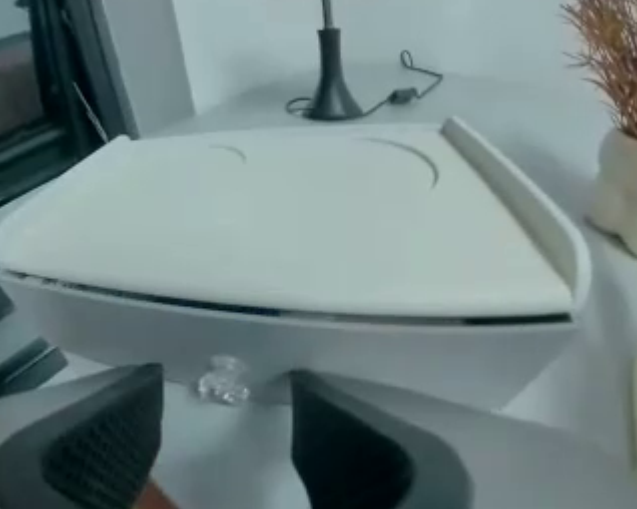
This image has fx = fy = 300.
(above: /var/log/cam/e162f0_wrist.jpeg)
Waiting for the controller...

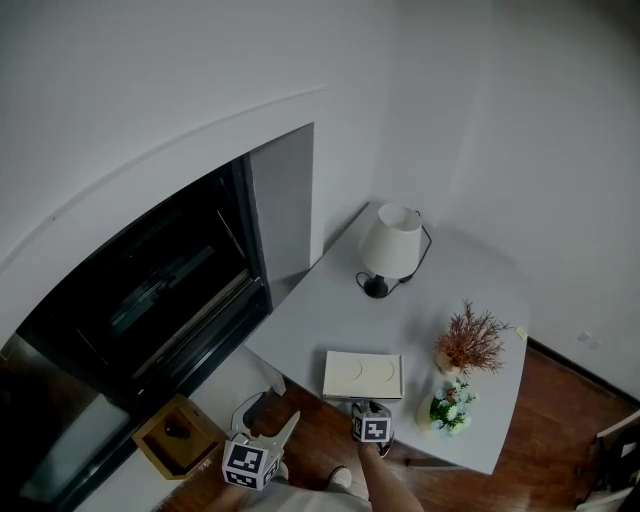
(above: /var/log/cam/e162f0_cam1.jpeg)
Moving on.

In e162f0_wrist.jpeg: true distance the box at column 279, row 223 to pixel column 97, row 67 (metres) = 0.754
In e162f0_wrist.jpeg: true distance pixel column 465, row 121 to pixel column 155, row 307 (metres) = 0.486
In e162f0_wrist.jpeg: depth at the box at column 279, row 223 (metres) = 0.121
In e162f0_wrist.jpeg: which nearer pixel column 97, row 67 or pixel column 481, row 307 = pixel column 481, row 307
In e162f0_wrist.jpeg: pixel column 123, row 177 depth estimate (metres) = 0.145
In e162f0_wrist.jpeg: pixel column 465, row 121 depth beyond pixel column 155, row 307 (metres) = 0.333
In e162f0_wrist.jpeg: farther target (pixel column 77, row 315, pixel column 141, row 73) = pixel column 141, row 73
